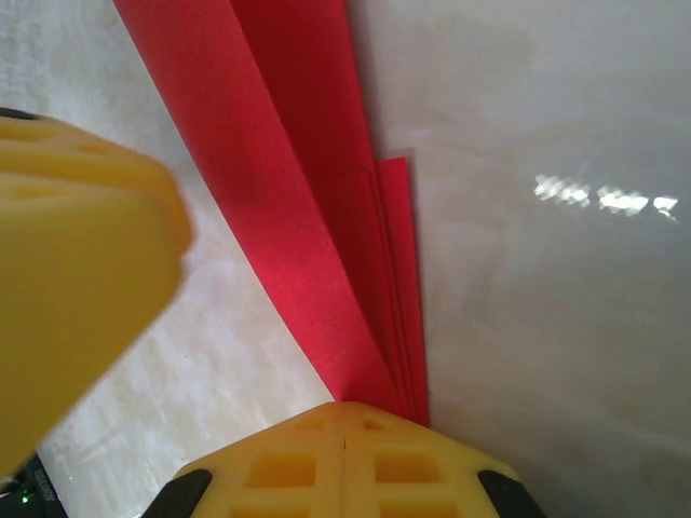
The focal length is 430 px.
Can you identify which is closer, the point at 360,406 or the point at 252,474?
the point at 252,474

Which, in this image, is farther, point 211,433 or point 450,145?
point 211,433

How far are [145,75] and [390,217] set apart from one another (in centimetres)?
11.0

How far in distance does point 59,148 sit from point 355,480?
0.068 m

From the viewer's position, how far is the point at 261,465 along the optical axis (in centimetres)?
6.9

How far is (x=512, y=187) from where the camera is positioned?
6.5cm

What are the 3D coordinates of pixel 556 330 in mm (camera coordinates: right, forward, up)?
(32, 64, -10)

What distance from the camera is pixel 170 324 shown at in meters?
0.153

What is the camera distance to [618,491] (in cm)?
6.1

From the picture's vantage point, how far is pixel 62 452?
31.7 cm

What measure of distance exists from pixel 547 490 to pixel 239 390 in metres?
0.087

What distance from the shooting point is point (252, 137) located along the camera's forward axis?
0.273ft

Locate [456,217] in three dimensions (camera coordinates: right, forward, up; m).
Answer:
(0.019, 0.072, 0.008)

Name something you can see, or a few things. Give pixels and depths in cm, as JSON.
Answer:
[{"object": "red paper plane", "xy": [312, 215], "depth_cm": 8.0}]

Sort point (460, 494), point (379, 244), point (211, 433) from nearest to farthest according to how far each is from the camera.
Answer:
point (460, 494) < point (379, 244) < point (211, 433)

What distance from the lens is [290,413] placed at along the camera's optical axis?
111 millimetres

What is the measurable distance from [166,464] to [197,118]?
148mm

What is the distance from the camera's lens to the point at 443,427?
7.9cm
